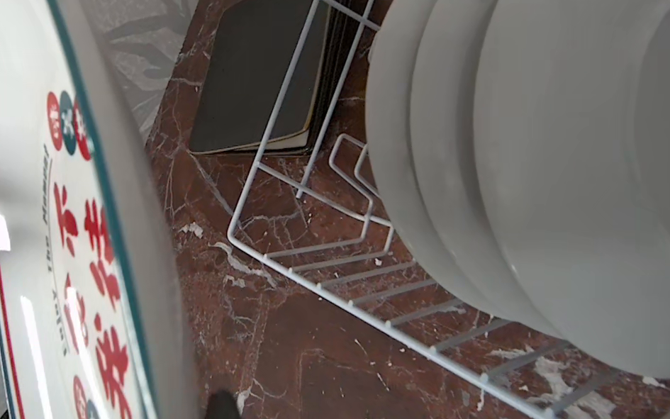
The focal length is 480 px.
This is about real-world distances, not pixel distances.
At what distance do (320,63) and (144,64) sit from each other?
453 millimetres

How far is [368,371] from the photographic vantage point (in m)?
0.422

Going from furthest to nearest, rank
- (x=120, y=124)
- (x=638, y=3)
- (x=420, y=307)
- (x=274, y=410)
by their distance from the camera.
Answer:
(x=274, y=410) → (x=420, y=307) → (x=638, y=3) → (x=120, y=124)

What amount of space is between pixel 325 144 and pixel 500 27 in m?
0.301

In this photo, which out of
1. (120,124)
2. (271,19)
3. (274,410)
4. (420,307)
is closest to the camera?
(120,124)

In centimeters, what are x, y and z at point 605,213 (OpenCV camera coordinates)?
(9.7, -0.2, 22.5)

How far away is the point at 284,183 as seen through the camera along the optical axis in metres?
0.530

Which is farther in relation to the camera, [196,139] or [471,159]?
[196,139]

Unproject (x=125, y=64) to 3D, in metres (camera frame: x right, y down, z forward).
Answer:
(-0.358, -0.233, 0.754)

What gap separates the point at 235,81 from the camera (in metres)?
0.564

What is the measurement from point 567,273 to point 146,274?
0.197m

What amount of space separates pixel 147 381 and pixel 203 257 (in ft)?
1.764

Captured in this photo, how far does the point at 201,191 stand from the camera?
620 millimetres

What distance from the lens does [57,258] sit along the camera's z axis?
0.156 m

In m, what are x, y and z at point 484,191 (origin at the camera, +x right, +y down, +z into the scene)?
(0.056, -0.009, 0.221)

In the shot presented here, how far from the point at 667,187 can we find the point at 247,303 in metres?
0.374

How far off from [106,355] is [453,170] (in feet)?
0.534

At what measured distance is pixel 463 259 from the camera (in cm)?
24.6

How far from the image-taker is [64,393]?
17.2cm

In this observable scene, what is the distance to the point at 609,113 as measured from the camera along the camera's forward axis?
221mm

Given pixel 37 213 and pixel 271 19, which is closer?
pixel 37 213

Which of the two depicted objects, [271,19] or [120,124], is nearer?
[120,124]

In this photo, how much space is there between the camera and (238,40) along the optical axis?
0.582 m
